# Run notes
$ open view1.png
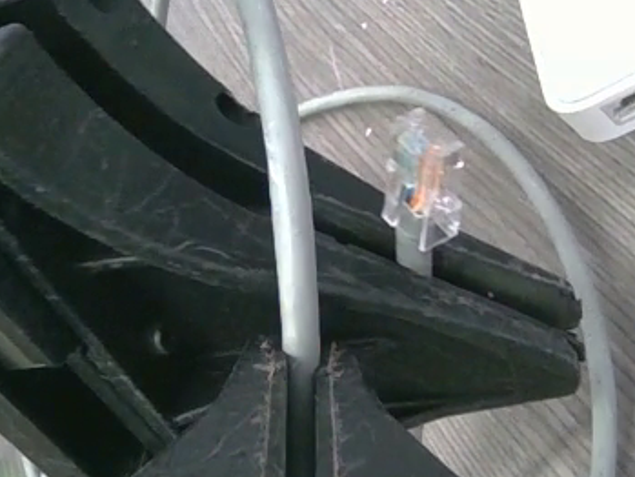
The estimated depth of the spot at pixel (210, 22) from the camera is 0.440 metres.
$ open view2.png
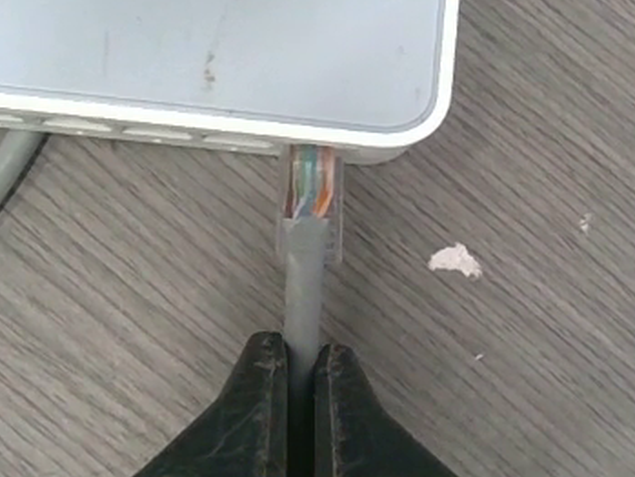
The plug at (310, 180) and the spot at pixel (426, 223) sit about 0.032 metres from each other.
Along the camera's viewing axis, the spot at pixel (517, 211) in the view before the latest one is 0.260 metres out.
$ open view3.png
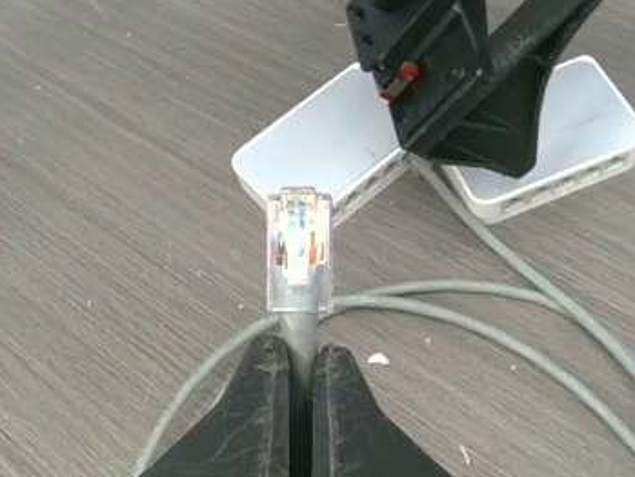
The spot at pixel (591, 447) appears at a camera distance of 0.363 metres.
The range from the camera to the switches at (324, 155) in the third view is 0.447 metres.
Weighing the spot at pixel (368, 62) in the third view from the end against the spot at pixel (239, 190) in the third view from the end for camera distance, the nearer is the spot at pixel (239, 190) in the third view from the end.
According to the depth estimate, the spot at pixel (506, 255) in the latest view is 0.415 metres from the camera.
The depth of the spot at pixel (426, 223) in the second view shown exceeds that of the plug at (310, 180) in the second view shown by 0.022 metres.
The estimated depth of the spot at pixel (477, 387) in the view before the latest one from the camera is 0.157 metres.
